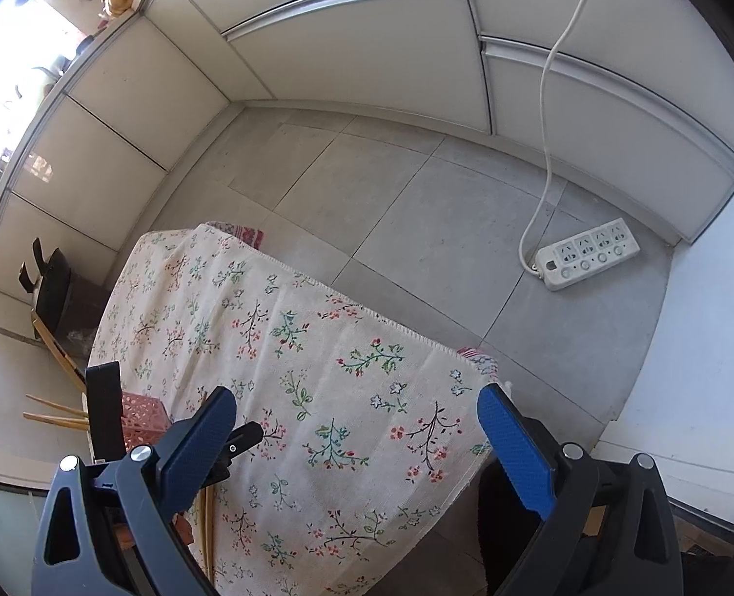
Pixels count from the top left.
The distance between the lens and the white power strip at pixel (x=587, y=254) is 39.5 cm.
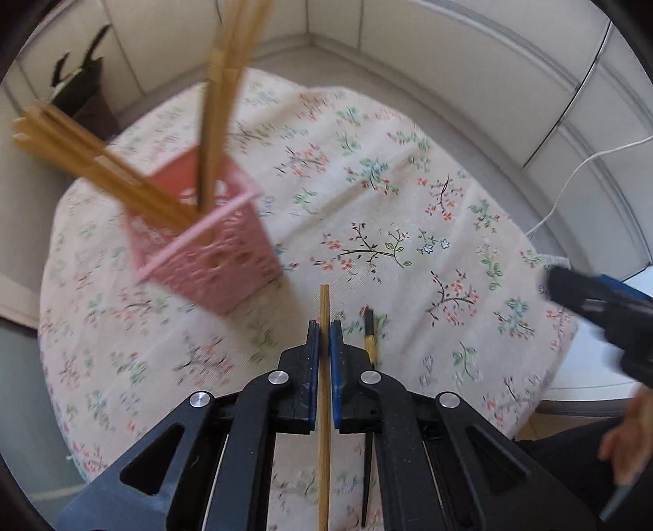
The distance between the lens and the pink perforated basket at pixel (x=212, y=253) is 12.4 cm.
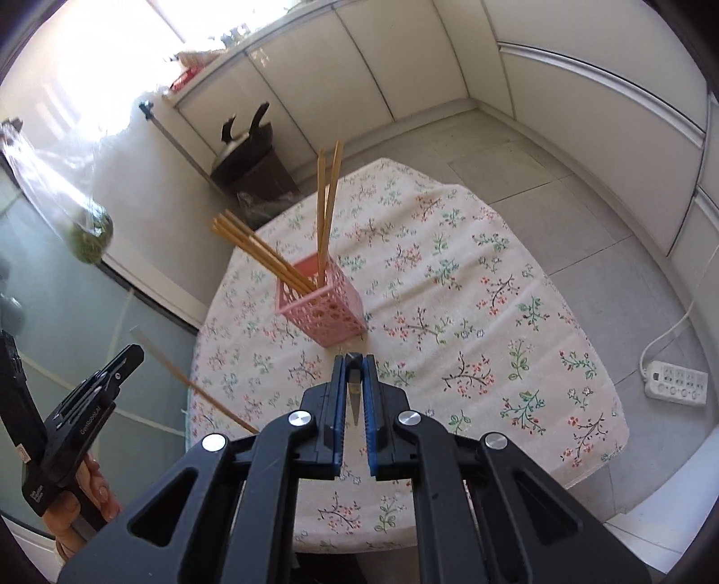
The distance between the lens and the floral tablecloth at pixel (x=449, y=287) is 33.5 cm.
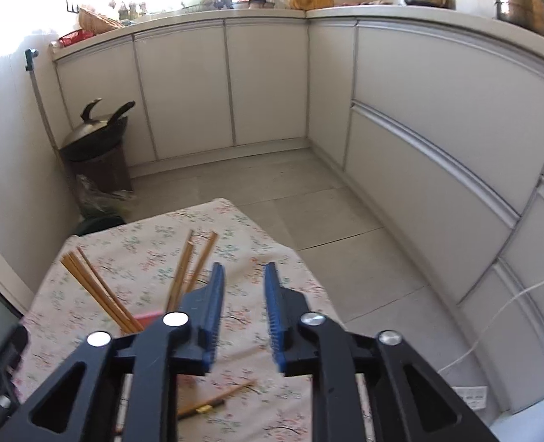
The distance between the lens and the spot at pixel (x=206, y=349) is 6.9 cm.
